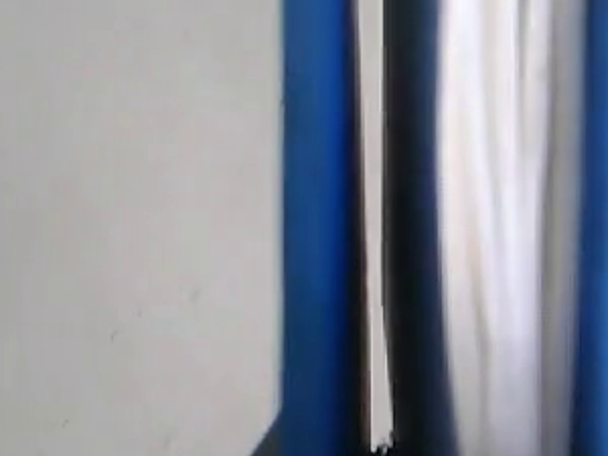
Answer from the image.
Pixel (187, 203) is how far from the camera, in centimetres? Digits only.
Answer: 49.4
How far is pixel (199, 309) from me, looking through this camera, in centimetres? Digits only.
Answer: 45.1
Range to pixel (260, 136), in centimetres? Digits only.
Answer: 49.3
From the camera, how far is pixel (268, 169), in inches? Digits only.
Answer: 18.8
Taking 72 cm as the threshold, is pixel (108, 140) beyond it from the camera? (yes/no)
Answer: no
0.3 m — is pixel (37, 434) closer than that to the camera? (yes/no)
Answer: no
